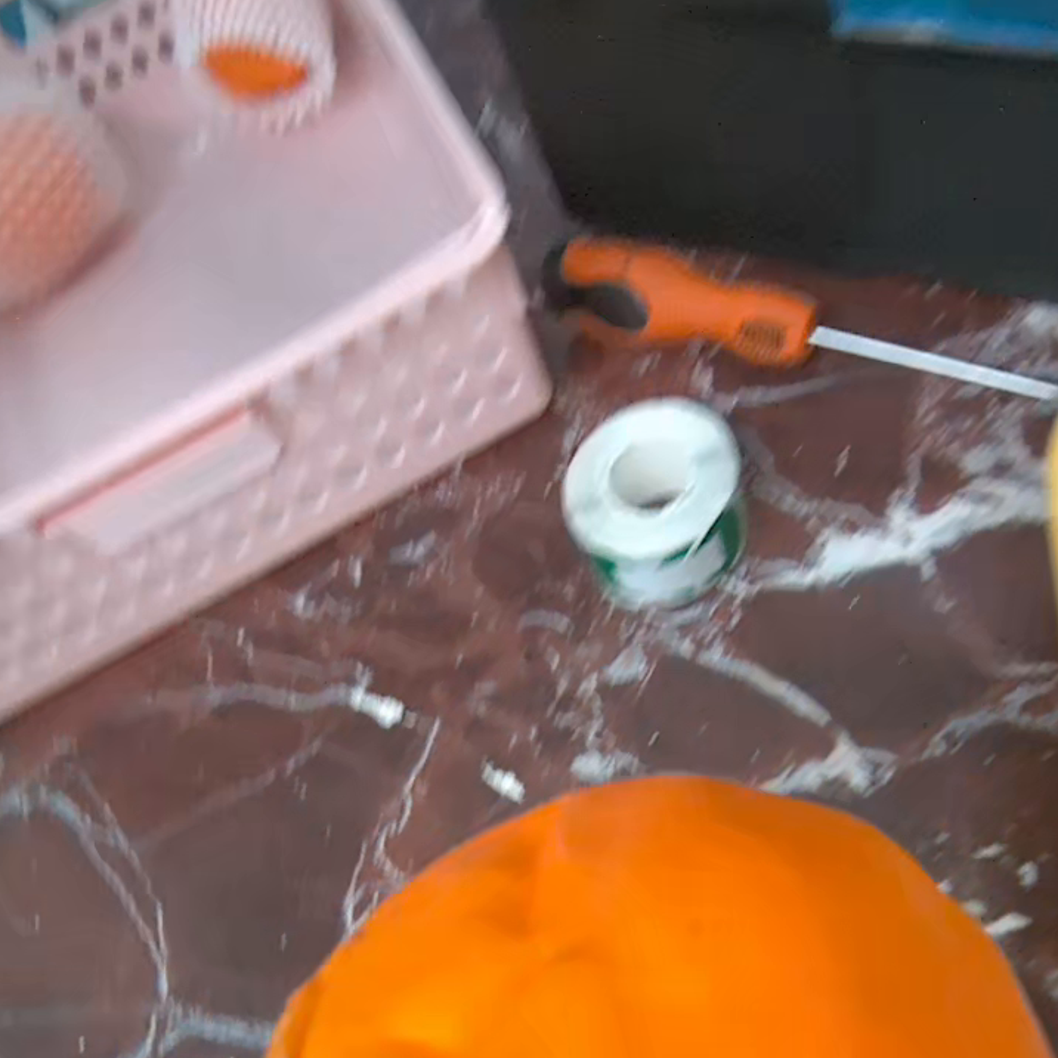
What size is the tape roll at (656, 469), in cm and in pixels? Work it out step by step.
True size: about 6.1 cm
Edge pixels: (647, 402), (658, 607)
Apparent size = sqrt((658 - 647)^2 + (607 - 402)^2) = 205 px
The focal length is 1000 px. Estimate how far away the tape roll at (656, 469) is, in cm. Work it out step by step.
Depth = focal length * true size / apparent size = 1000 * 6.1 / 205 = 29.8 cm
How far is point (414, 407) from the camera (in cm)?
32.8
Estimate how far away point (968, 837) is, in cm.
26.1
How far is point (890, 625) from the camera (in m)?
0.294
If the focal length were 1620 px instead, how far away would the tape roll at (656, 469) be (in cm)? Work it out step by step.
Depth = focal length * true size / apparent size = 1620 * 6.1 / 205 = 48.2 cm
